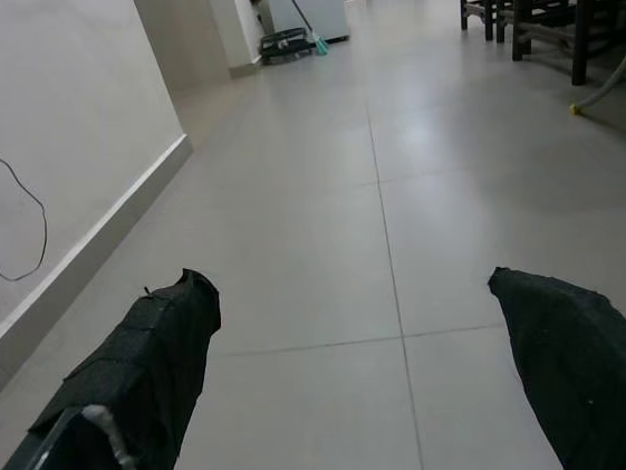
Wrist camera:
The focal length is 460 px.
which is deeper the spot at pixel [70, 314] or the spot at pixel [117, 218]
The spot at pixel [117, 218]
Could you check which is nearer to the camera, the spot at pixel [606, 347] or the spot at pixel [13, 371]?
The spot at pixel [606, 347]
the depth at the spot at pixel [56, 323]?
93.2 cm
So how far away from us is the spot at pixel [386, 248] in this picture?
89.6 cm
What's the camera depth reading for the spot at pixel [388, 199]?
105.7 cm
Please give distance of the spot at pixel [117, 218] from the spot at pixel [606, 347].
123.8 cm
